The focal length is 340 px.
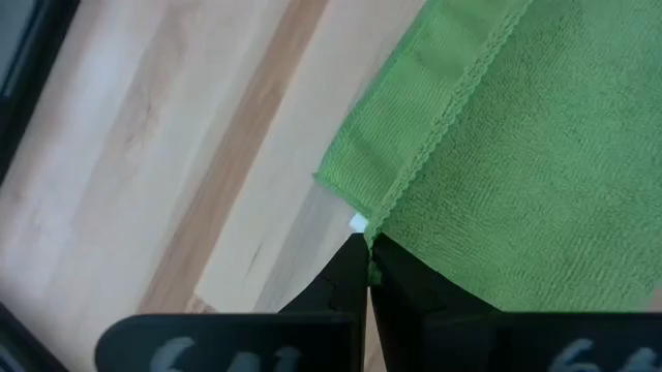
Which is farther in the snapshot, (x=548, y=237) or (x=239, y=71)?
(x=239, y=71)

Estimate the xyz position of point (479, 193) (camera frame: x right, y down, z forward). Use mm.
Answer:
(72, 2, 165)

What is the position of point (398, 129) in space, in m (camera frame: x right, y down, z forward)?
(0.035, -0.033, 0.184)

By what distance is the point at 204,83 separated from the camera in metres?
0.233

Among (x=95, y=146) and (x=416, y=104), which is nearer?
(x=416, y=104)

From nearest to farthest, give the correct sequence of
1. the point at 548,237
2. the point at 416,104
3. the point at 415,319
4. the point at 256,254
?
the point at 415,319
the point at 548,237
the point at 416,104
the point at 256,254

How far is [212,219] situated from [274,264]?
54mm

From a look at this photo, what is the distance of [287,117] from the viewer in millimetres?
209

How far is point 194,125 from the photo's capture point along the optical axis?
23.2cm

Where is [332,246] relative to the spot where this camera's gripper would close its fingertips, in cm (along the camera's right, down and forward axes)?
(-1.1, 1.4, 8.2)

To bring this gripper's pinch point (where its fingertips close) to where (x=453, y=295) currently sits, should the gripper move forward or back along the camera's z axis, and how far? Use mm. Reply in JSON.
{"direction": "back", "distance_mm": 45}

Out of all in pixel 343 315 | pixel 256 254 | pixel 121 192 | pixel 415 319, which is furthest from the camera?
pixel 121 192

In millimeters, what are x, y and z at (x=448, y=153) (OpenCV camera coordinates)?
(59, -18, 171)

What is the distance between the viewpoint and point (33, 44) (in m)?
0.281

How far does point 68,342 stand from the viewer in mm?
250

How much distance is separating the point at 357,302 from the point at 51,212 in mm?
315

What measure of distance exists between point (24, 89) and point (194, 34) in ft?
0.567

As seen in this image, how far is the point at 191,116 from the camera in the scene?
9.20 inches

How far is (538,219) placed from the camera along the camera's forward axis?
0.156 meters

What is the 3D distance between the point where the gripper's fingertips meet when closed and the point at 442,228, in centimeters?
7.1

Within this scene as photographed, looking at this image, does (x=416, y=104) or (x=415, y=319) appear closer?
(x=415, y=319)

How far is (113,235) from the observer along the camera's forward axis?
0.247 meters

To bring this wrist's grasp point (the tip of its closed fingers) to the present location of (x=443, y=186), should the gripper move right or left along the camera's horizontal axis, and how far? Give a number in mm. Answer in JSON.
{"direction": "right", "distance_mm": 45}

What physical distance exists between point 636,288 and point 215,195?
0.740 feet

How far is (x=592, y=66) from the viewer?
15.7 cm

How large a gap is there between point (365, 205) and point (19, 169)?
31.1 cm

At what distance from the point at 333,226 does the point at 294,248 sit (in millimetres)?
28
